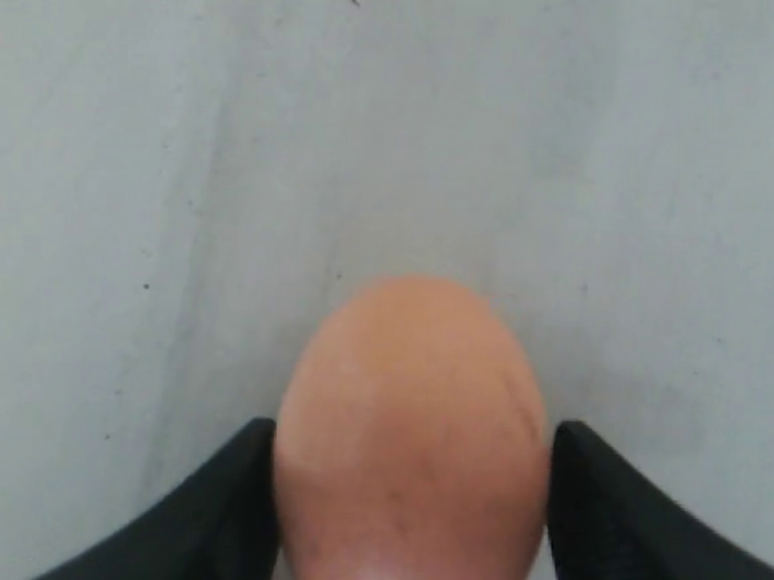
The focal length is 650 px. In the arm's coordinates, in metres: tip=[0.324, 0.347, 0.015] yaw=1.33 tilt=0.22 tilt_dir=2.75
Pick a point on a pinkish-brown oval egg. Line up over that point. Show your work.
Pinkish-brown oval egg: at (410, 440)
Where the gripper would land: (420, 467)
Offset right in the picture: about -0.003 m
Offset up in the picture: about 0.015 m
Picture right, in the arm's axes = (cos(yaw), sin(yaw)) = (cos(1.33), sin(1.33)) = (0.238, 0.971)
Picture up, in the arm's axes = (-sin(yaw), cos(yaw)) = (-0.971, 0.238)
Move = offset right * picture right + offset up * picture up = -0.003 * (0.238, 0.971) + 0.015 * (-0.971, 0.238) = (-0.015, 0.001) m
Target = tip + move = (0.324, 0.347) + (-0.015, 0.001) = (0.309, 0.348) m
Distance to move = sqrt((-0.015)^2 + 0.001^2) = 0.015 m
Lined up before the move (within 0.02 m)? 0.015 < 0.02, so yes
